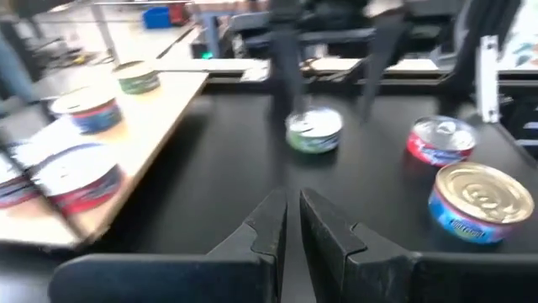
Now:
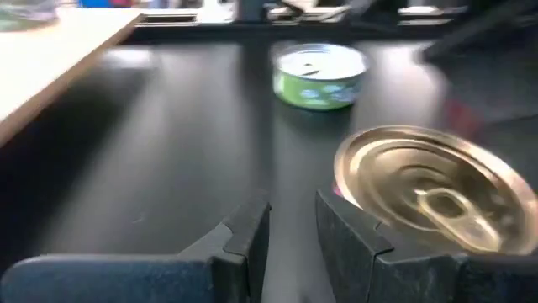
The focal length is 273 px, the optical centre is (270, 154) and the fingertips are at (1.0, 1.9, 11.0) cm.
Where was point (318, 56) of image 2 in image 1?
[314, 118]
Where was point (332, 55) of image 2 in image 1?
[322, 116]
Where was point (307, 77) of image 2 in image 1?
[301, 134]
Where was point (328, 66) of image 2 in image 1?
[319, 124]
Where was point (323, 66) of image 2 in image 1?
[316, 125]
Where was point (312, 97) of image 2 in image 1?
[305, 145]
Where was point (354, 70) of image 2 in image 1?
[333, 129]
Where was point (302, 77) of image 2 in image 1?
[299, 133]
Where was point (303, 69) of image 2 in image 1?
[302, 127]
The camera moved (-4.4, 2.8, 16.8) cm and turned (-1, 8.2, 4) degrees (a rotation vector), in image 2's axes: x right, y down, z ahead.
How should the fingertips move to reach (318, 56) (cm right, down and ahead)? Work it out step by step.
Match in image 1: (314, 118)
Lens distortion: small
Without the rotation = (314, 118) rotated by (1, -8.2, -4) degrees = (272, 112)
Disparity in y = 112 - 56 = 56 px
Pixels from centre = 112 - 154 = -42 px
Depth = (focal length * move down - pixels from centre * move ahead) / disparity = (273 * 2.8 - (-42) * 16.8) / 56 = (764.4 - (-705.6)) / 56 = 1470 / 56 = 26.2 cm
Right of the camera = (x - centre x) * depth / focal length = (318 - 270) * 26.2 / 273 = 4.6 cm
Down from the camera = (y - centre y) * depth / focal length = (56 - 154) * 26.2 / 273 = -9.4 cm
From the fingertips = (right, down, depth) - fingertips = (4.6, -9.4, 26.2) - (1.0, 1.9, 11.0) = (3.6, -11.3, 15.2) cm
Between the fingers? no
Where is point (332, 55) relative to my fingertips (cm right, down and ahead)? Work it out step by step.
Match in image 1: (322, 116)
Lens distortion: small
Without the rotation = (322, 116) rotated by (1, -8.2, -4) degrees = (280, 110)
Disparity in y = 110 - 55 = 55 px
Pixels from centre = 110 - 154 = -44 px
Depth = (focal length * move down - pixels from centre * move ahead) / disparity = (273 * 2.8 - (-44) * 16.8) / 55 = (764.4 - (-739.2)) / 55 = 1503.6 / 55 = 27.3 cm
Right of the camera = (x - centre x) * depth / focal length = (332 - 270) * 27.3 / 273 = 6.2 cm
Down from the camera = (y - centre y) * depth / focal length = (55 - 154) * 27.3 / 273 = -9.9 cm
From the fingertips = (right, down, depth) - fingertips = (6.2, -9.9, 27.3) - (1.0, 1.9, 11.0) = (5.2, -11.8, 16.3) cm
Between the fingers? no
